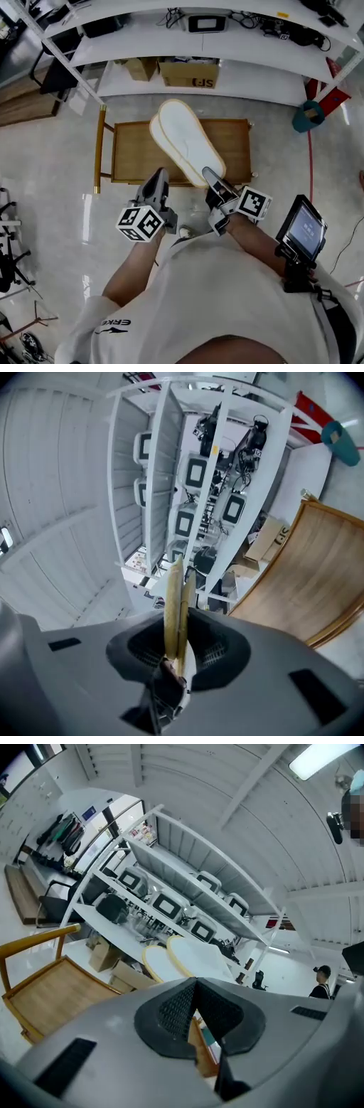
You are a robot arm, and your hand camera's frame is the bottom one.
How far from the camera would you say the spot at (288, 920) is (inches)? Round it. 125 in, roughly.
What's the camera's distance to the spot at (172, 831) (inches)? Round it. 40 in from the camera.
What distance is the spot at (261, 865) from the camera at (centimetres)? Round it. 155 cm.
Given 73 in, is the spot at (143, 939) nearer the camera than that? Yes.
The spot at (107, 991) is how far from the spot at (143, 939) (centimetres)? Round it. Straight line: 83 cm.
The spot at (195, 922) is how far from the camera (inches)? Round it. 43 in, roughly.
